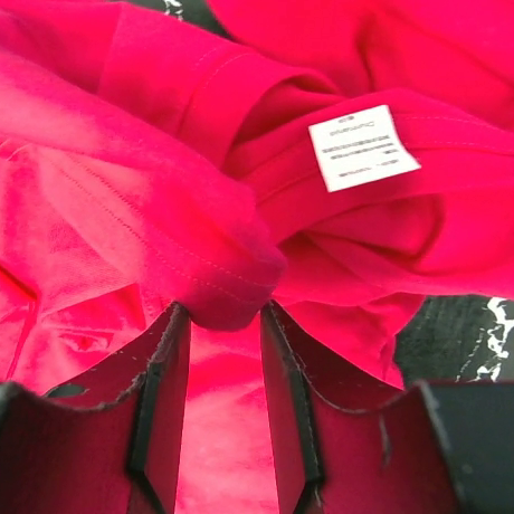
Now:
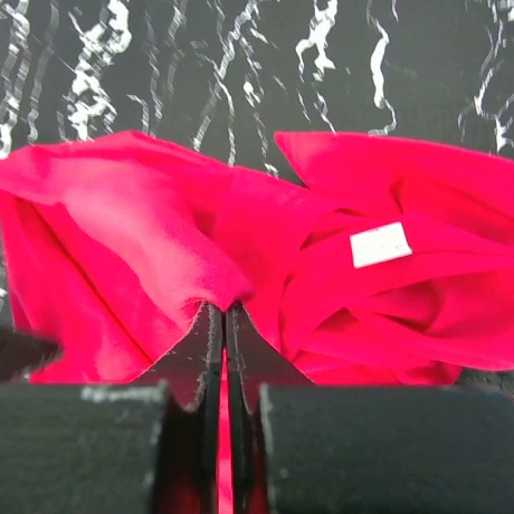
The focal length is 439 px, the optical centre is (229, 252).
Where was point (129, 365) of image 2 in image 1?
[2, 305]
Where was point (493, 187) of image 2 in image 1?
[506, 40]
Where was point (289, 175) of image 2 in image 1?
[200, 14]
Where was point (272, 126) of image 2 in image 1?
out of view
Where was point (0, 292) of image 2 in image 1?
out of view
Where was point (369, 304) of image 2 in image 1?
[335, 227]
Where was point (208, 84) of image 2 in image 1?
out of view
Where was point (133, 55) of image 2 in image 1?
out of view
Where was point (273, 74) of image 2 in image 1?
out of view
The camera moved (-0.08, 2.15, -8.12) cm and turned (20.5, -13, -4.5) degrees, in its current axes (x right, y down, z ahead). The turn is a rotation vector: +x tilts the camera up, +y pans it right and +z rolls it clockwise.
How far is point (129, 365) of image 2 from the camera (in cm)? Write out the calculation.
Match in image 1: (2, 305)
Lens distortion: small
With the camera's turn undone = (2, 305) rotated by (-20.5, 13, 4.5) degrees = (92, 451)
Disparity in y = 451 - 365 = 86 px
Pixels from centre = 451 - 252 = 199 px
Depth = (focal length * move down - pixels from centre * move ahead) / disparity = (439 * 2.15 - 199 * (-8.12)) / 86 = (943.85 - (-1615.88)) / 86 = 2559.73 / 86 = 29.8 cm
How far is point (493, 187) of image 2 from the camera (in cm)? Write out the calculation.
Match in image 1: (506, 40)
Lens distortion: small
With the camera's turn undone = (506, 40) rotated by (-20.5, 13, 4.5) degrees = (643, 218)
Disparity in x = 643 - 493 = 150 px
Pixels from centre = 643 - 229 = 414 px
Depth = (focal length * move right - pixels from centre * move ahead) / disparity = (439 * (-0.08) - 414 * (-8.12)) / 150 = (-35.12 - (-3361.68)) / 150 = 3326.56 / 150 = 22.2 cm
